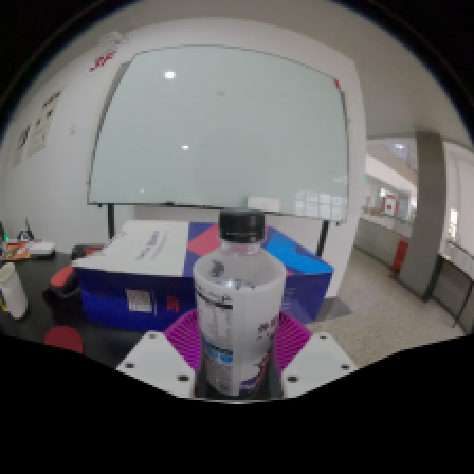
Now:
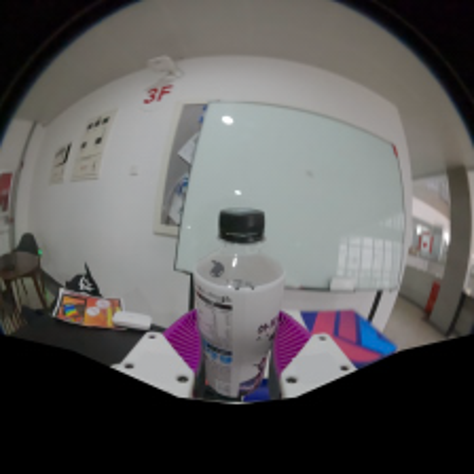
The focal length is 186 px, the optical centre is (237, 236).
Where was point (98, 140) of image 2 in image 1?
[49, 113]
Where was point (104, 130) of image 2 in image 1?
[55, 103]
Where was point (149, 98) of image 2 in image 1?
[94, 66]
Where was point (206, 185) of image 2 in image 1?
[117, 118]
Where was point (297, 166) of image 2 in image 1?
[207, 87]
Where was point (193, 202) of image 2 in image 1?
[105, 135]
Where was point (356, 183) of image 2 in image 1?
[279, 101]
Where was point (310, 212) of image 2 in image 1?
[218, 127]
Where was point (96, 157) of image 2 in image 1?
[46, 128]
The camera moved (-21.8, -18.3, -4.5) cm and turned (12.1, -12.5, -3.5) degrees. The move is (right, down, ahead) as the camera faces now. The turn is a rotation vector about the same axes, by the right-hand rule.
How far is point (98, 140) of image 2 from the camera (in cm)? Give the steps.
Same point in image 1: (49, 113)
Lens distortion: too large to triangulate
Estimated depth ≈ 119.2 cm
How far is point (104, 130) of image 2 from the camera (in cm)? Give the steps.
Same point in image 1: (55, 103)
Lens distortion: too large to triangulate
Estimated depth ≈ 118.0 cm
